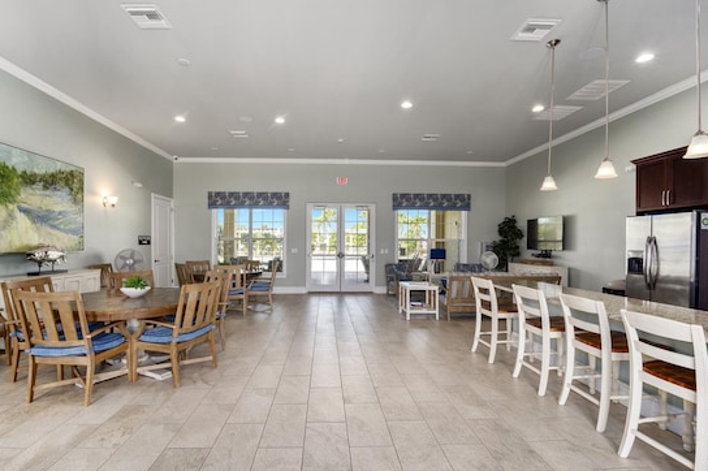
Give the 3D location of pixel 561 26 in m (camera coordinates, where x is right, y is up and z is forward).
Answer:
(1.87, 1.89, 3.60)

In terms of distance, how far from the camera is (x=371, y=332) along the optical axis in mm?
5280

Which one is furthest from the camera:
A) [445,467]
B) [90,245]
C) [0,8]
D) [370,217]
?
[370,217]

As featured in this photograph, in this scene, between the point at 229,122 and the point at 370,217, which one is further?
the point at 370,217

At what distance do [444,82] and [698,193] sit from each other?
9.49 feet

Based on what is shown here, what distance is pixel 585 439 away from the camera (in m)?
2.54

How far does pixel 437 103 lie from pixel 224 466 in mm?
4989

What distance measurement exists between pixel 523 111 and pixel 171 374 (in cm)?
576

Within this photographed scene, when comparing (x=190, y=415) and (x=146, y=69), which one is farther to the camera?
(x=146, y=69)

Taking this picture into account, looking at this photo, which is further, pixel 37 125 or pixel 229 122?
pixel 229 122

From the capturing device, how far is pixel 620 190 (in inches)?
231

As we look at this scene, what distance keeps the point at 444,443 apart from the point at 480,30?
3466mm

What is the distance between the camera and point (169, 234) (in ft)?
28.5

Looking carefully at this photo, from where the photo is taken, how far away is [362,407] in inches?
115

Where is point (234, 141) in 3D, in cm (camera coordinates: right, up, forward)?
(-233, 183, 740)

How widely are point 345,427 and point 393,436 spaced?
0.34 metres

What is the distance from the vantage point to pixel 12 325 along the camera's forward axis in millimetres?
3246

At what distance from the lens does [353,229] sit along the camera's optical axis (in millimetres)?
9380

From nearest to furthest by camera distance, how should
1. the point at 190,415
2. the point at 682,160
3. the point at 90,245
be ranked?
the point at 190,415 → the point at 682,160 → the point at 90,245

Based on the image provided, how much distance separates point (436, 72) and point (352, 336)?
11.1 ft

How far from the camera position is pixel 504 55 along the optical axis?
4102 mm

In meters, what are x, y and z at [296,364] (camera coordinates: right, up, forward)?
(-0.60, -1.32, 3.85)

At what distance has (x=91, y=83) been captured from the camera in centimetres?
468
